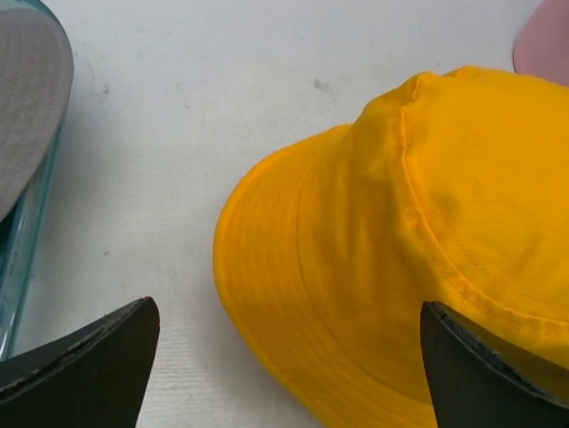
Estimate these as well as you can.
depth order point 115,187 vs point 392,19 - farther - Point 392,19.
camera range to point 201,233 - 38.7 centimetres.
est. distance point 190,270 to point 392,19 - 35.7 centimetres.
